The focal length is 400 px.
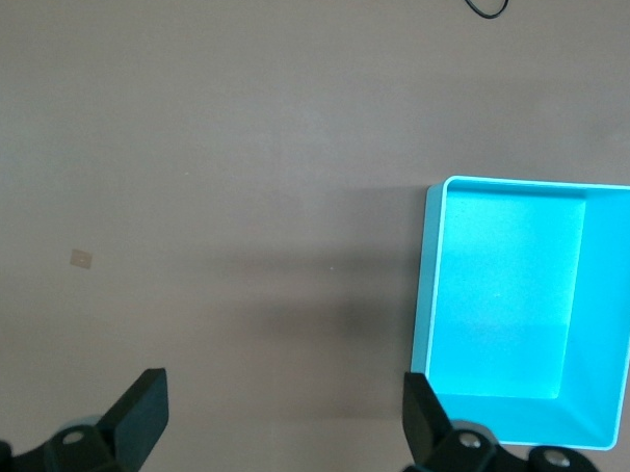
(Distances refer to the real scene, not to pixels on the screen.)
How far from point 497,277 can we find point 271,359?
339mm

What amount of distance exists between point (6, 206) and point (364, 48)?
533mm

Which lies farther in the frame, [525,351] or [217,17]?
[525,351]

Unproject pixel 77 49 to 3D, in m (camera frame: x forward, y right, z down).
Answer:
(0.528, -0.315, -0.247)

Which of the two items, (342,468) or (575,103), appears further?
(342,468)

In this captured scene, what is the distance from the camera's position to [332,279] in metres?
0.56

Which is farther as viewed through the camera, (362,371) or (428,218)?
(362,371)

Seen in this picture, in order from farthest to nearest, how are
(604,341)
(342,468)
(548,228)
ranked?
1. (342,468)
2. (548,228)
3. (604,341)

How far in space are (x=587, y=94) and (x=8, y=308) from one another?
33.60 inches

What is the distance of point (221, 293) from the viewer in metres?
0.56

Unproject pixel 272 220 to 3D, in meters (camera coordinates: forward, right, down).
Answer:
(0.553, -0.058, -0.021)

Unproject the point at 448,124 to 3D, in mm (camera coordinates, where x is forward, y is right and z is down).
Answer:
(539, 180, -150)

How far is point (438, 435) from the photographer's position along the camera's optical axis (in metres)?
0.11

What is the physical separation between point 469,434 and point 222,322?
497 mm

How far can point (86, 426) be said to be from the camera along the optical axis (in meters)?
0.11

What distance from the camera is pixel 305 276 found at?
561 millimetres

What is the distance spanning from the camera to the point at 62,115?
53.7 cm

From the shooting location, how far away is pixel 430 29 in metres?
0.53

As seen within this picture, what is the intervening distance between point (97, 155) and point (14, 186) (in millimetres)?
125

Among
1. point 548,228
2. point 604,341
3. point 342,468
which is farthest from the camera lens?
point 342,468

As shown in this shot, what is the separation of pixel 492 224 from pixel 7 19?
701 mm

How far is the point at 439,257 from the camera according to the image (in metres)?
0.46

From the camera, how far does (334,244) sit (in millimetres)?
557
